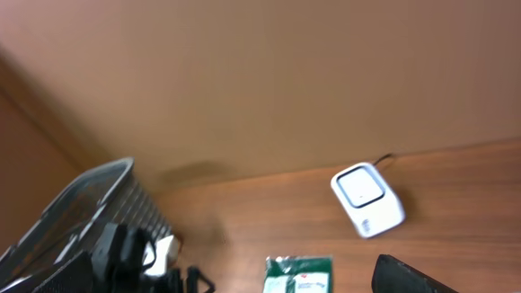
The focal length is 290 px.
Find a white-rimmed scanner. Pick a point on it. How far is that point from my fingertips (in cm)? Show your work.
Where the fingertips would meet: at (232, 268), depth: about 9.5 cm
White-rimmed scanner: at (370, 201), depth: about 55.9 cm
Forward = object depth - fingertip depth = 55.9 - 9.5 = 46.4 cm
Right of the fingertips: about 26.6 cm
Down from the fingertips: about 4.4 cm
Distance = sqrt(forward^2 + right^2 + down^2) = sqrt(46.4^2 + 26.6^2 + 4.4^2) = 53.7 cm
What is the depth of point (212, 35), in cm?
63.5
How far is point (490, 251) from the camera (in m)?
0.456
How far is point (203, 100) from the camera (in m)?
0.767
